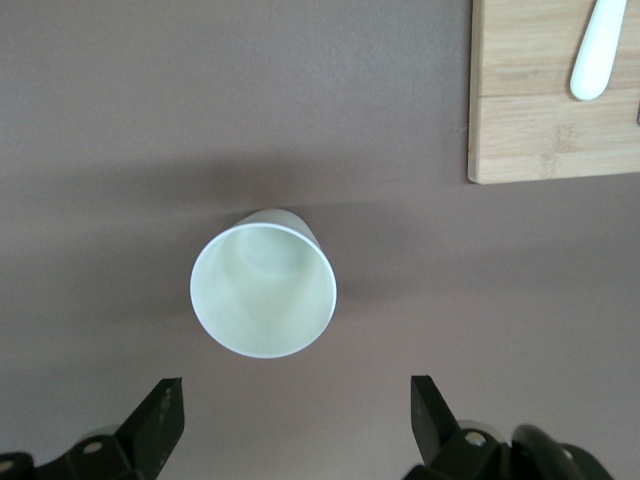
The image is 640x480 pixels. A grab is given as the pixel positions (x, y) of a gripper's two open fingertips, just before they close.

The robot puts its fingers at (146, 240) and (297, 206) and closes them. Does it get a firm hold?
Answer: No

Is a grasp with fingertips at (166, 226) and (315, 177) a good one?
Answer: No

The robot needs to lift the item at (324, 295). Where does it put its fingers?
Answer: [[208, 239], [335, 263]]

